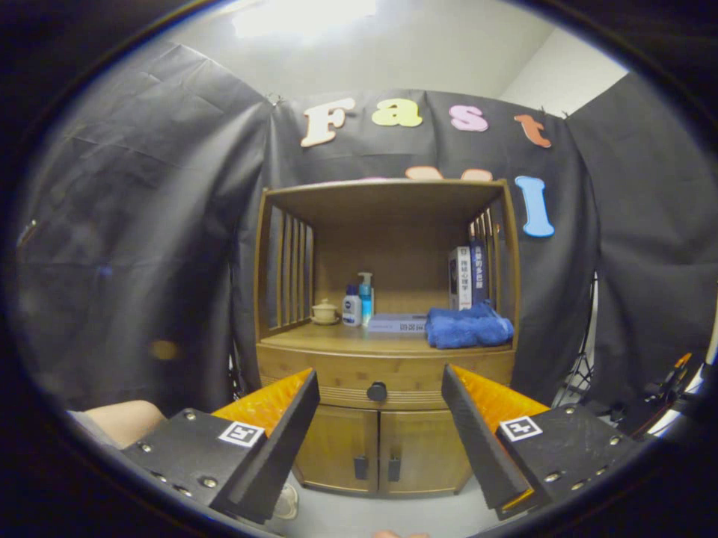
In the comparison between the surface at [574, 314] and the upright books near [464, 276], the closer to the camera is the upright books near [464, 276].
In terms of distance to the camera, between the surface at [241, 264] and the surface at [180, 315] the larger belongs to the surface at [241, 264].
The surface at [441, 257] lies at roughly 78.4 cm from the camera.
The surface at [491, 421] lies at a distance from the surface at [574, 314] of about 116.3 cm.
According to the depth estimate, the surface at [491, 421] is 6.9 cm from the camera.
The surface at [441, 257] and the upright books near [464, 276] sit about 19.9 cm from each other.
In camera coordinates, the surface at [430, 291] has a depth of 78.1 cm.
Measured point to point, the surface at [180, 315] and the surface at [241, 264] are 34.0 cm apart.
